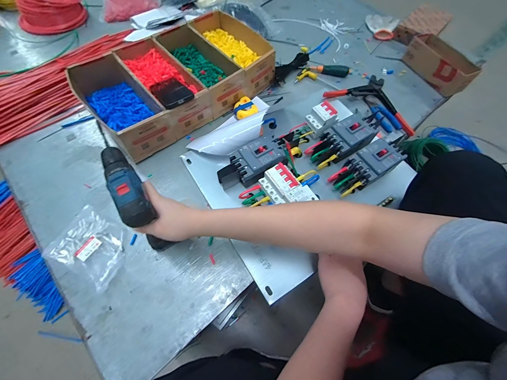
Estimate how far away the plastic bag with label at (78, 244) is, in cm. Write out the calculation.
Endpoints: (63, 231), (120, 267)
Physical size: about 14.6 cm
Size in the image = sqrt((120 - 63)^2 + (267 - 231)^2) = 67 px
Focal length: about 240 px
Distance from the camera = focal length * physical size / size in the image = 240 * 14.6 / 67 = 52.3 cm
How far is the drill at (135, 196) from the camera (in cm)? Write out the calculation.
Endpoints: (96, 120), (167, 247)
Physical size: about 29.1 cm
Size in the image = sqrt((167 - 96)^2 + (247 - 120)^2) = 145 px
Distance from the camera = focal length * physical size / size in the image = 240 * 29.1 / 145 = 48.2 cm
